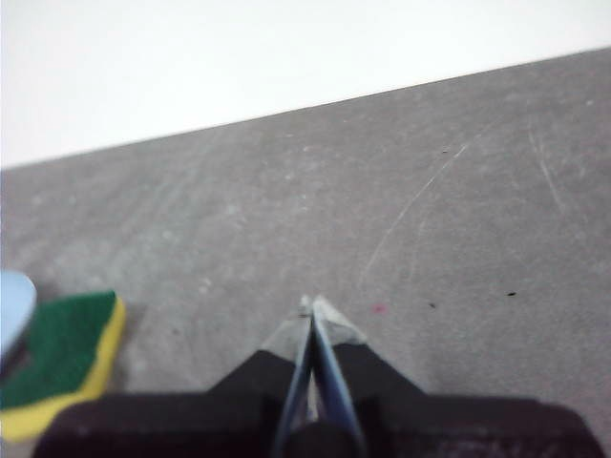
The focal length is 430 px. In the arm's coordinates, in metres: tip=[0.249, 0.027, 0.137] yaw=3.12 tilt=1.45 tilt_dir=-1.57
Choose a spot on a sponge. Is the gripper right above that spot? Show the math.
Sponge: at (74, 329)
Spot straight below the gripper: below the image
Error right in the image ≈ -0.192 m
Error up in the image ≈ 0.136 m
Image right, in the arm's axes = (cos(yaw), sin(yaw)) = (cos(3.12), sin(3.12)) = (-1.000, 0.022)
Image up, in the arm's axes = (-sin(yaw), cos(yaw)) = (-0.022, -1.000)
Move = error right × image right + error up × image up = -0.192 × (-1.000, 0.022) + 0.136 × (-0.022, -1.000) = (0.189, -0.140) m
Goal = tip + move = (0.249, 0.027) + (0.189, -0.140) = (0.438, -0.113) m
Distance to move = √(0.189² + (-0.140)²) = 0.235 m
Lined up (within 0.02 m)? 0.235 ≥ 0.02, so no
